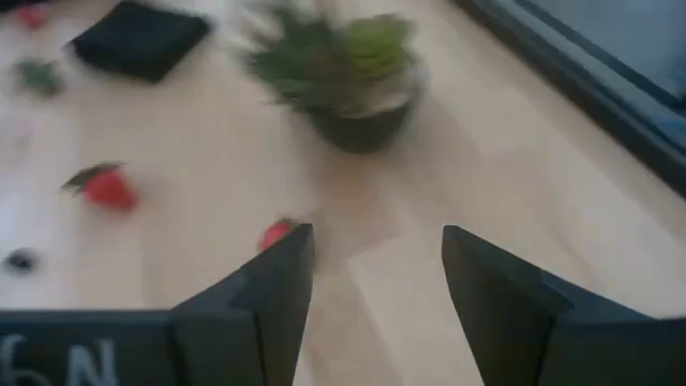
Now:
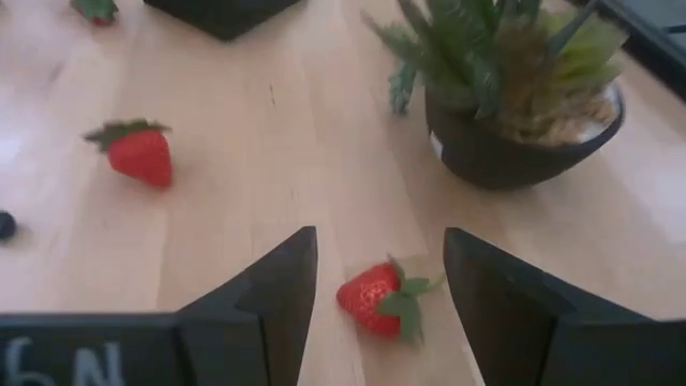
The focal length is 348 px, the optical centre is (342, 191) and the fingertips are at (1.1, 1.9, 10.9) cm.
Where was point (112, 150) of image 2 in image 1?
[88, 189]
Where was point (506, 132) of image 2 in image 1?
[342, 114]
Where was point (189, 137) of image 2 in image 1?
[141, 166]
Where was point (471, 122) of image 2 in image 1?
[321, 113]
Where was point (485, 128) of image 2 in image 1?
[329, 114]
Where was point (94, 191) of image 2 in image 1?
[81, 221]
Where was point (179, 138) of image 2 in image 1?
[134, 168]
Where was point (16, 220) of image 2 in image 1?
[29, 255]
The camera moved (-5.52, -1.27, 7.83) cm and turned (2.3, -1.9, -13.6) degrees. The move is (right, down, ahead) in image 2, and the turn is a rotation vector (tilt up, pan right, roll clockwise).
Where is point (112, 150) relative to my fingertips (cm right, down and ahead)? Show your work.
Match in image 1: (88, 189)
Lens distortion: small
Without the rotation = (88, 189) rotated by (-2.3, 1.9, 13.6) degrees = (112, 146)
Disparity in y = 146 - 150 = -4 px, too small to triangulate
Depth ~ 18.6 cm
Right of the camera = (x - centre x) * depth / focal length = (112 - 342) * 18.6 / 348 = -12.3 cm
Down from the camera = (y - centre y) * depth / focal length = (150 - 191) * 18.6 / 348 = -2.2 cm
From the fingertips = (right, down, depth) - fingertips = (-12.3, -2.2, 18.6) - (1.1, 1.9, 10.9) = (-13.4, -4.1, 7.7) cm
Between the fingers? no
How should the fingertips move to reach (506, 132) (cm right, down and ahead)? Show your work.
Match in image 1: (342, 114)
Lens distortion: small
Without the rotation = (342, 114) rotated by (-2.3, 1.9, 13.6) degrees = (370, 132)
Disparity in x = 370 - 506 = -136 px
Pixels from centre = 370 - 342 = 28 px
Depth = (focal length * move right - pixels from centre * move ahead) / disparity = (348 * (-5.52) - 28 * 7.83) / (-136) = (-1920.96 - 219.24) / (-136) = -2140.2 / (-136) = 15.7 cm
Right of the camera = (x - centre x) * depth / focal length = (506 - 342) * 15.7 / 348 = 7.4 cm
Down from the camera = (y - centre y) * depth / focal length = (132 - 191) * 15.7 / 348 = -2.7 cm
From the fingertips = (right, down, depth) - fingertips = (7.4, -2.7, 15.7) - (1.1, 1.9, 10.9) = (6.3, -4.6, 4.8) cm
Between the fingers? no
